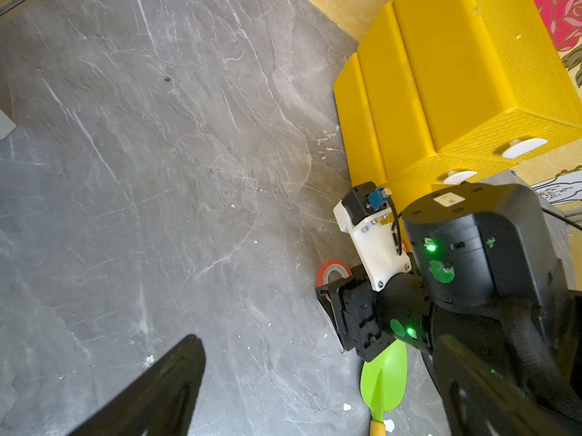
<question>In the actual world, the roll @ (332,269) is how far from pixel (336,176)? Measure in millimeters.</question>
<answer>136</answer>
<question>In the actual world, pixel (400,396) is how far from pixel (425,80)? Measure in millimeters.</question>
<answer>366</answer>
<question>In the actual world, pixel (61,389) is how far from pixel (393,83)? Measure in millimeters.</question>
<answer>429</answer>
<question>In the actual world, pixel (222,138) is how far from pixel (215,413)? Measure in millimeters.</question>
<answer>288</answer>
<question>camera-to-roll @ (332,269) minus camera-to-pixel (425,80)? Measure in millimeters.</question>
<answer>83</answer>
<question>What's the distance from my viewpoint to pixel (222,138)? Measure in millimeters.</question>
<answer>328</answer>
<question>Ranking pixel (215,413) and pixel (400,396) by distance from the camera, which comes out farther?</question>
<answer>pixel (400,396)</answer>
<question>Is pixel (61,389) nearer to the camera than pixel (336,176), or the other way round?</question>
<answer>pixel (61,389)</answer>
